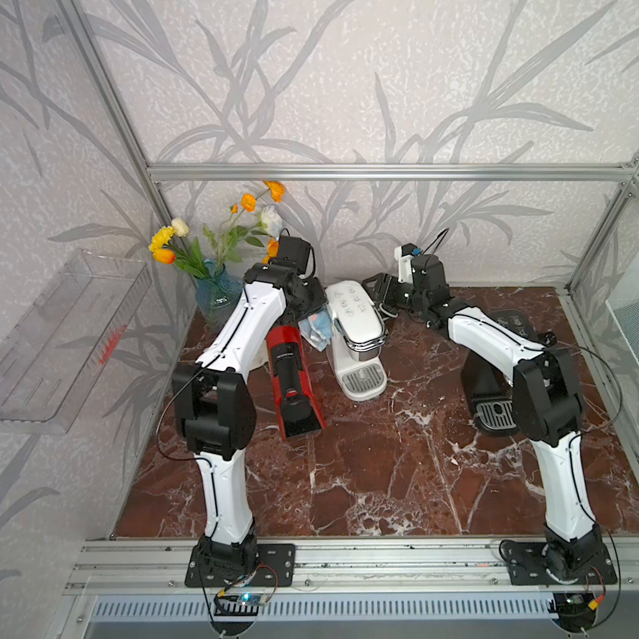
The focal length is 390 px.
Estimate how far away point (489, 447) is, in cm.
90.7
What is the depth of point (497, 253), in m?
1.195
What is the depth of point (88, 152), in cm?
79.6
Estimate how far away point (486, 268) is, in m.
1.230
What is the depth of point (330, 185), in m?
1.016
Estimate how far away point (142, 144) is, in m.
0.914
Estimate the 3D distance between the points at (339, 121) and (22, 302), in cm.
70.2
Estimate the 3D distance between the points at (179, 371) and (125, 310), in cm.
27.5
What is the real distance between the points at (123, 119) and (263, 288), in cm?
56.9
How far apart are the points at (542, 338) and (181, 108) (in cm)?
104.1
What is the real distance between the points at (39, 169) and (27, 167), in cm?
2.6
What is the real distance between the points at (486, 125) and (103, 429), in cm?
108.5
